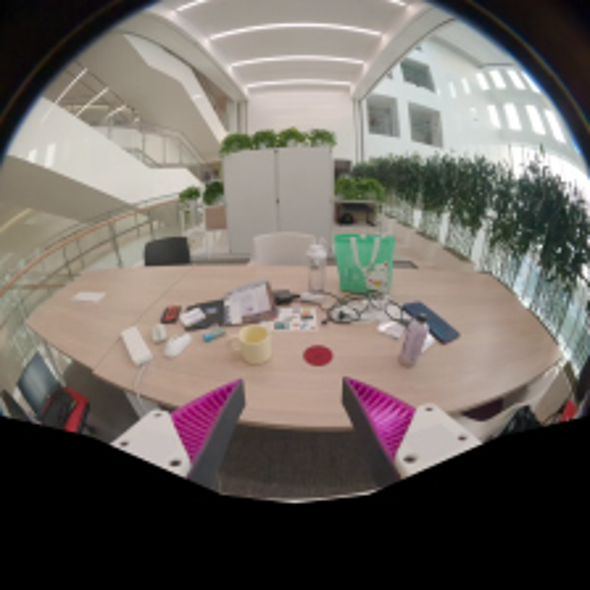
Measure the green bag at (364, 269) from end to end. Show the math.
True span: about 24.9 cm
Edge pixels: (364, 235), (364, 291)
Span in pixels = 291 - 235 = 56 px
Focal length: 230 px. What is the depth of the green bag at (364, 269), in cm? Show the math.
Depth = focal length * true span / span in pixels = 230 * 24.9 / 56 = 102.3 cm
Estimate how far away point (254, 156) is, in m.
2.764
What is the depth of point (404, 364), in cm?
62.2
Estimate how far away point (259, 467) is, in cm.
115.1
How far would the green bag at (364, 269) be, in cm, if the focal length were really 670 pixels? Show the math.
Depth = focal length * true span / span in pixels = 670 * 24.9 / 56 = 297.9 cm
